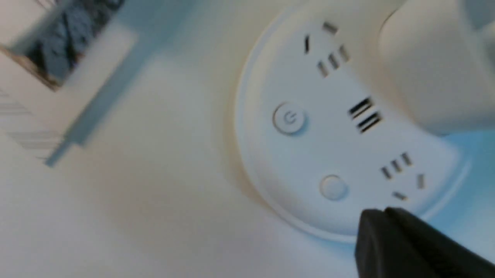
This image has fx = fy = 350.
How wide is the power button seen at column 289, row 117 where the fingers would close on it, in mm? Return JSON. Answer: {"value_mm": 16}
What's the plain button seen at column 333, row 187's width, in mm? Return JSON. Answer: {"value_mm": 15}
